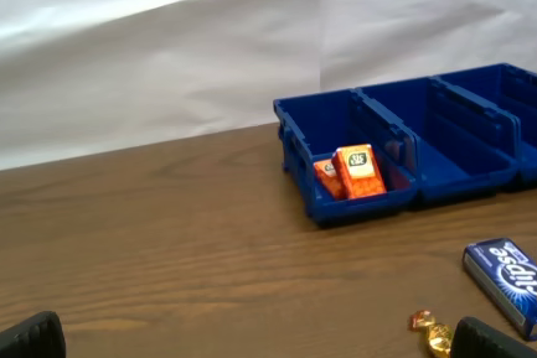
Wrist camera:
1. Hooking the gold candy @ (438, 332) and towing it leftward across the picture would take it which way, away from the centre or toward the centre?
Toward the centre
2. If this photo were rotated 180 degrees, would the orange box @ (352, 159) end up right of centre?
No
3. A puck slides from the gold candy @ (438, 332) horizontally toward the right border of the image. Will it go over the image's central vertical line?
No
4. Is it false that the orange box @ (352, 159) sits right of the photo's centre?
No
